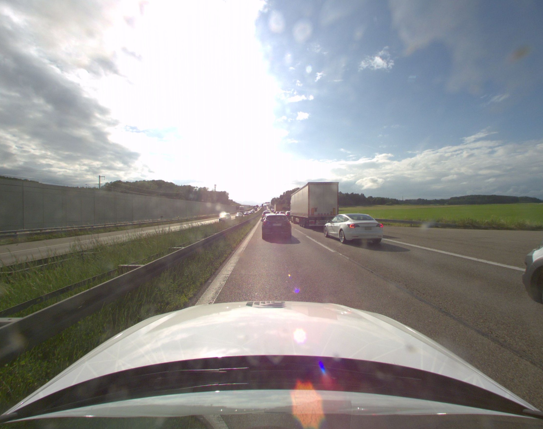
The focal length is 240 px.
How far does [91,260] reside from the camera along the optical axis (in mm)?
4231

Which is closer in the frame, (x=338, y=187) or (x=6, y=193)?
(x=338, y=187)

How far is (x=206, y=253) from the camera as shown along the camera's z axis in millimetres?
6701

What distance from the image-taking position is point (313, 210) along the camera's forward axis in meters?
20.3

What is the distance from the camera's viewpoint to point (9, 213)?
873 inches

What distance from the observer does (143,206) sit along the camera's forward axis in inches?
1869

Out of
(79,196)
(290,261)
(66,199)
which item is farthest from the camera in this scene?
(79,196)

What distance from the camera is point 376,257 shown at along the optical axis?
7.97 m

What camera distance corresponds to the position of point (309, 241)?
1225 centimetres

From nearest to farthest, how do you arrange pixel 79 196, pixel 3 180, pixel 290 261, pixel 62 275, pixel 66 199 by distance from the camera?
pixel 62 275 → pixel 290 261 → pixel 3 180 → pixel 66 199 → pixel 79 196

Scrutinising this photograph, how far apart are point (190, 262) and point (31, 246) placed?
54.0ft

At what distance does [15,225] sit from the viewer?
74.5ft

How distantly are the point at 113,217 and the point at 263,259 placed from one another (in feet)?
130

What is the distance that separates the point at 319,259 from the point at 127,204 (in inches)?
1733

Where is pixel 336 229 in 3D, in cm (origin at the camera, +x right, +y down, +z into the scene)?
(337, 74, 1260)

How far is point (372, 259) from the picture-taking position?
7.60 meters

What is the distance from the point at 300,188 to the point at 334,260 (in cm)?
1792

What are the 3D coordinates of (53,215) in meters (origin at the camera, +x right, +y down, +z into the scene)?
(-25.53, 0.10, 26.98)

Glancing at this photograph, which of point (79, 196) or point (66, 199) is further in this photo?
point (79, 196)

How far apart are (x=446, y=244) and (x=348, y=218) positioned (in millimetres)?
4227

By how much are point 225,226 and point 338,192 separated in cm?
1099

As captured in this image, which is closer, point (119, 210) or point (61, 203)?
point (61, 203)

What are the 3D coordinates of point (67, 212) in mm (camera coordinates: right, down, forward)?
(-25521, -246, 28776)
